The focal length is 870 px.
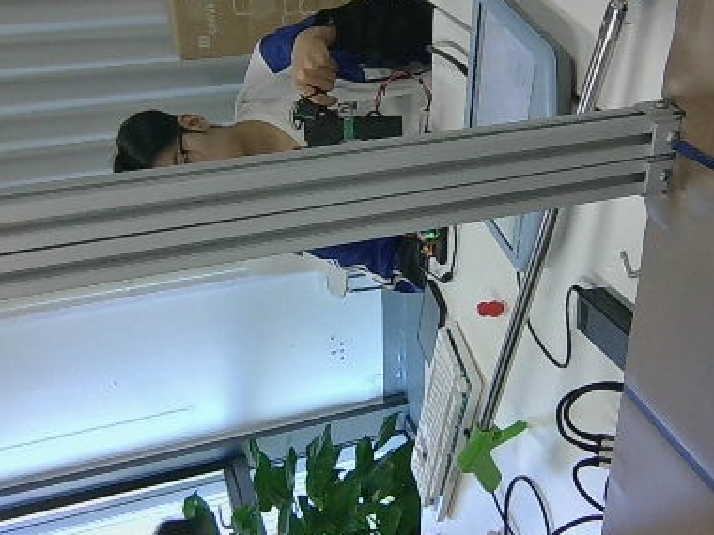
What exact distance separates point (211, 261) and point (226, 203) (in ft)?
0.129

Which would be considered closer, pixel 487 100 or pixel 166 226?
pixel 166 226

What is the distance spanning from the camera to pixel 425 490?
163.1cm

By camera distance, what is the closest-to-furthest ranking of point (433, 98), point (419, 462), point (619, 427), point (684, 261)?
1. point (684, 261)
2. point (619, 427)
3. point (433, 98)
4. point (419, 462)

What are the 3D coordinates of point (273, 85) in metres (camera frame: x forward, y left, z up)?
(1.658, 0.159, 0.347)

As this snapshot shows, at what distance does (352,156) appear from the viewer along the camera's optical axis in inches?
22.00

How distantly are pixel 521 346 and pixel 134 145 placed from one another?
2.635ft

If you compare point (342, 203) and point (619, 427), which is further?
point (619, 427)

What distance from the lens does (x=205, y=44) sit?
294.6 centimetres

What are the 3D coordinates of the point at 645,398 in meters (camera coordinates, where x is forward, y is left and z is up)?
(0.741, -0.246, -0.112)

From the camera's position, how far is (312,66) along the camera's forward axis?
1411 millimetres

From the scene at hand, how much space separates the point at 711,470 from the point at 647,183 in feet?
0.753

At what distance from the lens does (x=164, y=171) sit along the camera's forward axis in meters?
0.543

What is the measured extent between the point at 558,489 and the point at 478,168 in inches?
26.34

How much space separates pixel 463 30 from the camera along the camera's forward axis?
1164 mm

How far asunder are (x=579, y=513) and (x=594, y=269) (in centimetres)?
32.9

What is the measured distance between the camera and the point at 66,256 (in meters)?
0.529

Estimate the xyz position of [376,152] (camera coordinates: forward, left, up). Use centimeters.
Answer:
(56.2, -1.3, 7.4)

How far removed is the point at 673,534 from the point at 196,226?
0.483 m

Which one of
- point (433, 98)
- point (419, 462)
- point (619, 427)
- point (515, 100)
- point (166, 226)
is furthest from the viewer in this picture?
point (419, 462)

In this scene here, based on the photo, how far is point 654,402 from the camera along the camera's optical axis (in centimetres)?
72.9

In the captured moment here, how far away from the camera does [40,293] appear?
0.536 m

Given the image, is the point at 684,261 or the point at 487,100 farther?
the point at 487,100
